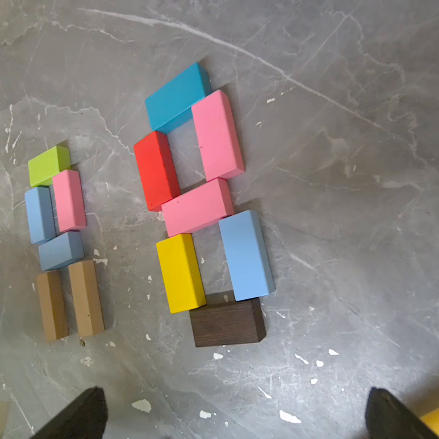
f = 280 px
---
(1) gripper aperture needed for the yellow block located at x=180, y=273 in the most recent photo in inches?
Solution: about 1.3 inches
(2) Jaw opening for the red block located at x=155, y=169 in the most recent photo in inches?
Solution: about 1.3 inches
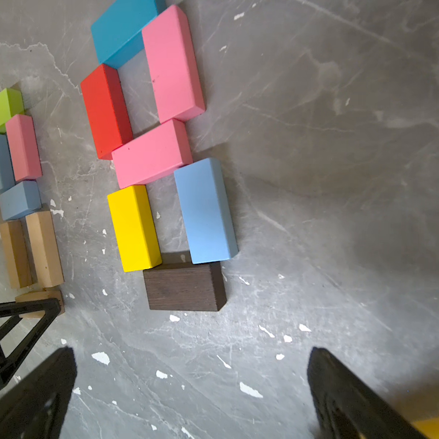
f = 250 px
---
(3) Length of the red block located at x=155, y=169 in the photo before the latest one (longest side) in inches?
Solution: about 2.3 inches
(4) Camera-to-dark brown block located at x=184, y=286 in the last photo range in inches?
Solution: about 6.8 inches
